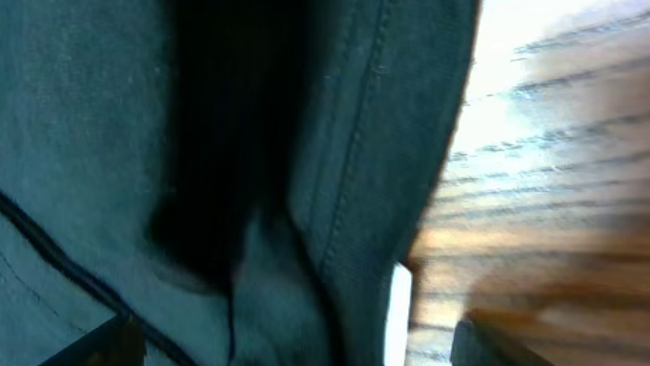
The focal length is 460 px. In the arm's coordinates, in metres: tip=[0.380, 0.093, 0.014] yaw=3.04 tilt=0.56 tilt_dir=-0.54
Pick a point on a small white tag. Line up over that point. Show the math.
Small white tag: at (400, 293)
Going straight down, the gripper lands at: (325, 313)
Offset right in the image: about 0.015 m
Offset up in the image: about 0.005 m
Image right, in the arm's axes = (cos(yaw), sin(yaw)) = (cos(3.04), sin(3.04)) = (-0.995, 0.101)
Image up, in the arm's axes = (-sin(yaw), cos(yaw)) = (-0.101, -0.995)
Move = offset right * image right + offset up * image up = 0.015 * (-0.995, 0.101) + 0.005 * (-0.101, -0.995) = (-0.015, -0.003) m
Goal = tip + move = (0.380, 0.093) + (-0.015, -0.003) = (0.365, 0.090) m
Length of the move = sqrt((-0.015)^2 + (-0.003)^2) = 0.015 m
Already lined up (within 0.02 m)? 0.015 < 0.02, so yes
